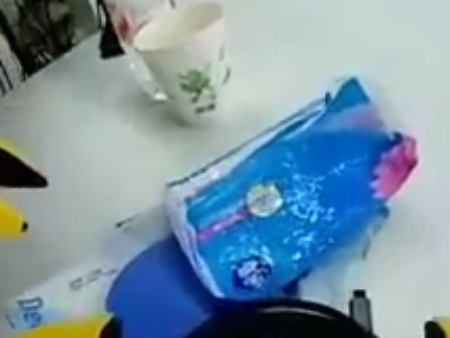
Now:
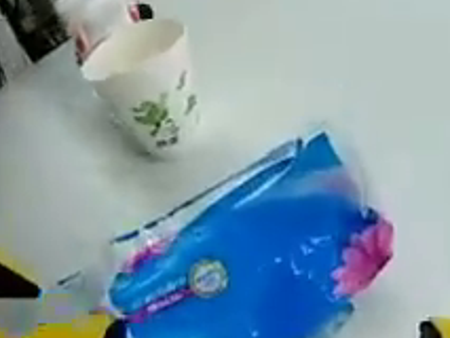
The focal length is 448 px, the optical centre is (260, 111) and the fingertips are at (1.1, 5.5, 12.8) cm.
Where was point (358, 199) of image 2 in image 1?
[385, 127]
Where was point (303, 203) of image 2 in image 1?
[339, 135]
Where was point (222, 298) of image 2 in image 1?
[277, 215]
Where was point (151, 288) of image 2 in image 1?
[215, 209]
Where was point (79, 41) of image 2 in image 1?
[122, 24]
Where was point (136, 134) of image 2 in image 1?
[176, 103]
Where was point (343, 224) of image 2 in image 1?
[373, 149]
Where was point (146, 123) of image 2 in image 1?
[189, 91]
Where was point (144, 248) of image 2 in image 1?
[203, 182]
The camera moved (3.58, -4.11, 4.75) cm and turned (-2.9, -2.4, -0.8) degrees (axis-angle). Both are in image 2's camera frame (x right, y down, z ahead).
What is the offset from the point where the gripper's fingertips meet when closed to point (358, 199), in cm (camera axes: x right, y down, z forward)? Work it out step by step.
In image 1: (385, 127)
Lens distortion: small
Corrected for the turn = (385, 127) rotated by (2.9, 2.4, 0.8) degrees = (405, 106)
Shift in y = 106 - 199 = -93 px
Pixels from centre = 106 - 111 = -5 px
Depth = (focal length * move down - pixels from centre * move ahead) / shift = (448 * (-4.11) - (-5) * 4.75) / (-93) = (-1841.28 - (-23.75)) / (-93) = -1817.53 / (-93) = 19.5 cm
Right of the camera: about 4.4 cm
Down from the camera: about 4.0 cm
From the fingertips = (right, down, depth) - fingertips = (4.4, 4.0, 19.5) - (1.1, 5.5, 12.8) = (3.3, -1.5, 6.7) cm
Would closing now pinch that exact spot? no
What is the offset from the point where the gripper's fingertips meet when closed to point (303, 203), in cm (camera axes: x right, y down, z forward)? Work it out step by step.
In image 1: (339, 135)
Lens distortion: small
Corrected for the turn = (339, 135) rotated by (2.9, 2.4, 0.8) degrees = (358, 114)
Shift in y = 114 - 203 = -89 px
Pixels from centre = 114 - 111 = 3 px
Depth = (focal length * move down - pixels from centre * move ahead) / shift = (448 * (-4.11) - 3 * 4.75) / (-89) = (-1841.28 - 14.25) / (-89) = -1855.53 / (-89) = 20.8 cm
Right of the camera = (x - centre x) * depth / focal length = (303 - 260) * 20.8 / 448 = 2.0 cm
Down from the camera = (y - centre y) * depth / focal length = (203 - 111) * 20.8 / 448 = 4.3 cm
From the fingertips = (right, down, depth) - fingertips = (2.0, 4.3, 20.8) - (1.1, 5.5, 12.8) = (0.9, -1.2, 8.0) cm
Would closing now pinch that exact spot? no
